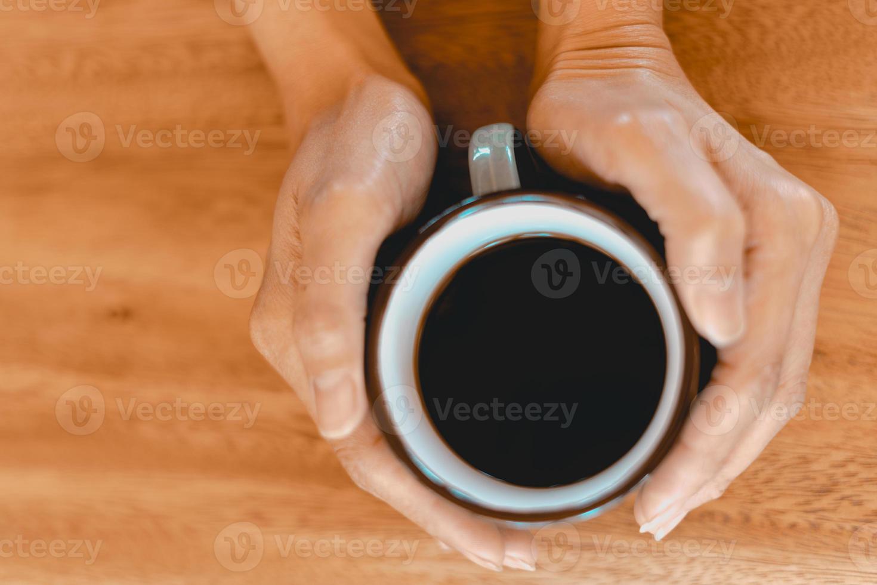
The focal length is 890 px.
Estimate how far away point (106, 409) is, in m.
0.322
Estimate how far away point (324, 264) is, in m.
0.247
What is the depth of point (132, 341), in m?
0.320
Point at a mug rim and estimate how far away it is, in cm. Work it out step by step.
Position in the image: (626, 473)
Edge pixels: (376, 291), (679, 431)
Apparent span = √((679 - 376)² + (431 - 291)²) = 334 px
Physical span ≈ 8.2 cm
Depth = focal length × physical span / apparent span = 890 × 8.2 / 334 = 21.9 cm
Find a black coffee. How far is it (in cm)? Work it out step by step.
Position in the image: (542, 362)
Edge pixels: (484, 472), (598, 251)
Apparent span = √((598 - 484)² + (472 - 251)²) = 249 px
Physical span ≈ 7.1 cm
Depth = focal length × physical span / apparent span = 890 × 7.1 / 249 = 25.4 cm
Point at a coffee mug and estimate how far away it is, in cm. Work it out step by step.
Position in the image: (531, 348)
Edge pixels: (478, 131), (573, 517)
Apparent span = √((573 - 478)² + (517 - 131)²) = 398 px
Physical span ≈ 10.9 cm
Depth = focal length × physical span / apparent span = 890 × 10.9 / 398 = 24.4 cm
